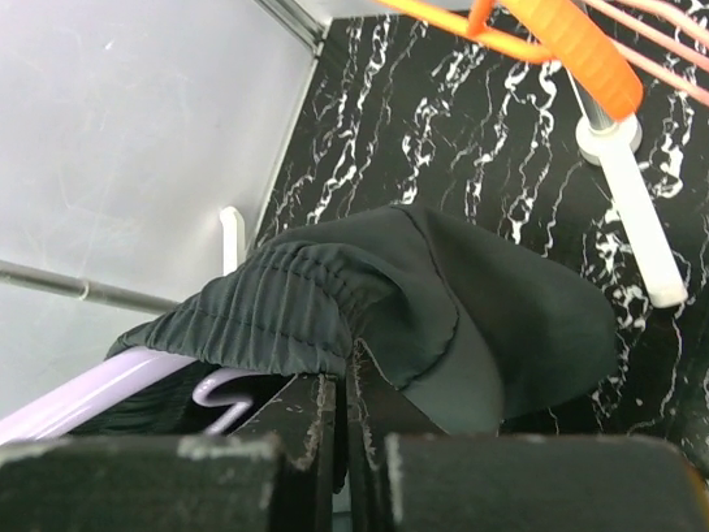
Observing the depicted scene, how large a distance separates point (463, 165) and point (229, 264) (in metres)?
0.388

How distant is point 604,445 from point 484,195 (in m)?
0.597

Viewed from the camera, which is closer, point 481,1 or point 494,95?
point 481,1

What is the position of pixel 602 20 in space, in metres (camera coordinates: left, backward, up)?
(-0.279, -0.577, 0.276)

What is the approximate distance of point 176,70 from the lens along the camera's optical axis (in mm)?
705

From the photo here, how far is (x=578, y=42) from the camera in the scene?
171 millimetres

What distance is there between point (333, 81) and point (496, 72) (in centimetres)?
26.2

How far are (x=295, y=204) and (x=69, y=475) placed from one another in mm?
754

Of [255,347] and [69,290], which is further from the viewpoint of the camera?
[69,290]

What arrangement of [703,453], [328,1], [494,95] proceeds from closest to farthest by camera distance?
1. [703,453]
2. [494,95]
3. [328,1]

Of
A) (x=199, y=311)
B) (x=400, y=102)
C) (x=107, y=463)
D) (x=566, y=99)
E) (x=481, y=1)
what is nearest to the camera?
(x=107, y=463)

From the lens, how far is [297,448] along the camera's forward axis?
72mm

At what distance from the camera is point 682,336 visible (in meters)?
0.465

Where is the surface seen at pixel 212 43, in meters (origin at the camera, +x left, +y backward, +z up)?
(0.205, -0.740, 0.322)

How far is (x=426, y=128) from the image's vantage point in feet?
2.220

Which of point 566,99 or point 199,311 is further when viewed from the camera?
point 566,99

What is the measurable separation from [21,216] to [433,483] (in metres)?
0.697

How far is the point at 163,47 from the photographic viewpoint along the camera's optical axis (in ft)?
2.245

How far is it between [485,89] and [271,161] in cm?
36.0

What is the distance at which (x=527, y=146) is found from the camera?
592 millimetres

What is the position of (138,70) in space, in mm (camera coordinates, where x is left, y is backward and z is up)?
(282, -666, 255)

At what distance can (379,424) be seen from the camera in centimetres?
8.4

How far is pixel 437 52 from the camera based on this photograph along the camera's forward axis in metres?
0.695
